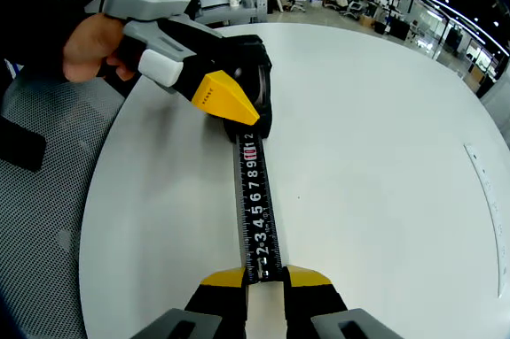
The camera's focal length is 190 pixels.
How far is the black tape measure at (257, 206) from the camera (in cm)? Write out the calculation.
Physical size ≈ 2.4 cm
Endpoints: (237, 210), (271, 204)
Apparent size = √((271 - 237)² + (210 - 204)²) = 35 px
Distance = focal length × physical size / apparent size = 190 × 2.4 / 35 = 13.0 cm
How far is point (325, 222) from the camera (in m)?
0.140
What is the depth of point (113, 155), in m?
0.178
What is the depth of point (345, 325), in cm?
4.9
